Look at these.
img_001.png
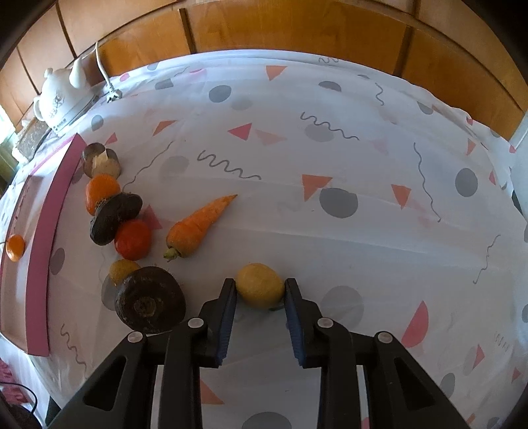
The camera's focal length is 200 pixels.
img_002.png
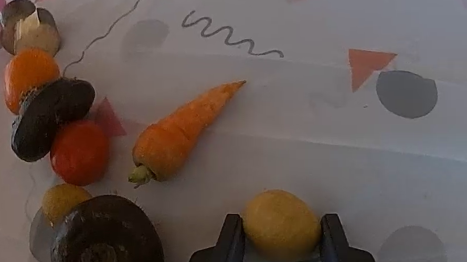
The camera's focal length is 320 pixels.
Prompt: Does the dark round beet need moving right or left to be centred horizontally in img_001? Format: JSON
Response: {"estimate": "right"}

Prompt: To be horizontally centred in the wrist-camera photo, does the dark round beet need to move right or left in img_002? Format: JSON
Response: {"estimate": "right"}

